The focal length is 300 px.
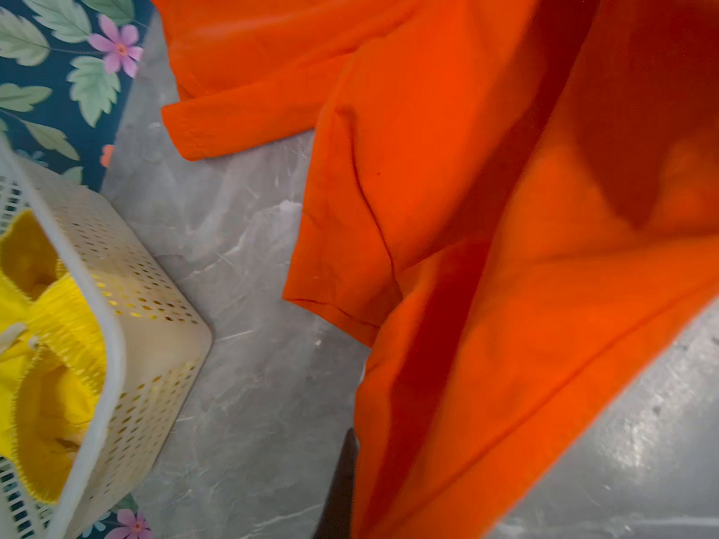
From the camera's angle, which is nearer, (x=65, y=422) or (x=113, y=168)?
(x=65, y=422)

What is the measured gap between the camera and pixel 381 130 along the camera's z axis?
0.201 m

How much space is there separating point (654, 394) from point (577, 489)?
64 millimetres

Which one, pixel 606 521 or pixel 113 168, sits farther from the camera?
pixel 113 168

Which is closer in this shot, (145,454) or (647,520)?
(647,520)

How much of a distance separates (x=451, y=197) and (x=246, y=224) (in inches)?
7.70

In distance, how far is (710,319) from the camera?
0.143m

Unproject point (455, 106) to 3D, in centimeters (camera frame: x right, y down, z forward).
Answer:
(6.1, -9.6, 18.8)

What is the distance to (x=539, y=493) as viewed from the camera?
0.173m

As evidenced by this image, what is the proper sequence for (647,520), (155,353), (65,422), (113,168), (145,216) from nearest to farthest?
(647,520) < (155,353) < (65,422) < (145,216) < (113,168)

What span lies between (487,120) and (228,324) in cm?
27.3

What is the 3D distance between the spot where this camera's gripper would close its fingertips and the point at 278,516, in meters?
0.234

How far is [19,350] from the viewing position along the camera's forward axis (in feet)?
0.942

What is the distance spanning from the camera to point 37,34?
34.9 cm

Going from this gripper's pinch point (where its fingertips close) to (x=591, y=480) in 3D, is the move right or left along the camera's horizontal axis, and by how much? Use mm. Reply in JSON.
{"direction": "right", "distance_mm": 127}

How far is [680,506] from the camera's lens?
14.5cm

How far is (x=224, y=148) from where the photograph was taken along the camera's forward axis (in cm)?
29.4

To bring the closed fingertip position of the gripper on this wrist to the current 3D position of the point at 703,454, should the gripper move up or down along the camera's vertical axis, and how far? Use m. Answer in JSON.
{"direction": "down", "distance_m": 0.033}

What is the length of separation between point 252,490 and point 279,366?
0.112 meters

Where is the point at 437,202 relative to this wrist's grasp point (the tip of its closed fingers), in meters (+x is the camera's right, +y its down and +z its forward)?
(0.049, -0.092, 0.100)

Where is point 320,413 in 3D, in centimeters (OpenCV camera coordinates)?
(-3.1, 10.9, 24.5)

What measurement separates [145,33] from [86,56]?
3.03 inches

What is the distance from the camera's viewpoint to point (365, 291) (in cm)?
21.9

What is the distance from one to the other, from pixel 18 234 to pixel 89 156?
0.192 m

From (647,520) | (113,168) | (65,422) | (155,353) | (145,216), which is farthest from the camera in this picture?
(113,168)

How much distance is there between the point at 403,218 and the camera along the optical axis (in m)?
0.202

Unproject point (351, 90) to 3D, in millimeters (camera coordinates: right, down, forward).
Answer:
(-5, -113, 205)
